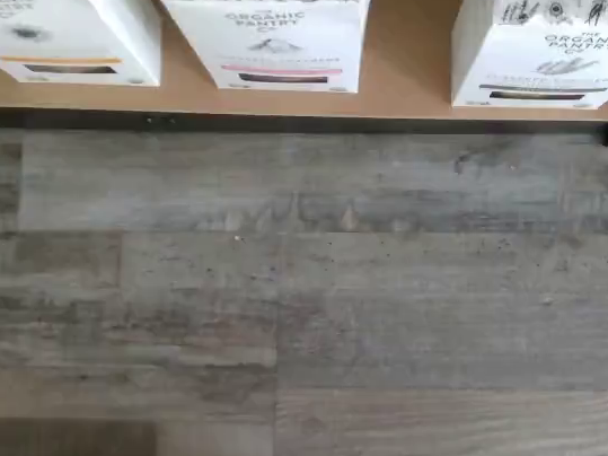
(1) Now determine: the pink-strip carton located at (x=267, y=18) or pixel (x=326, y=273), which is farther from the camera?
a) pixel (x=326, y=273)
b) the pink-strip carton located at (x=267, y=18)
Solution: a) pixel (x=326, y=273)
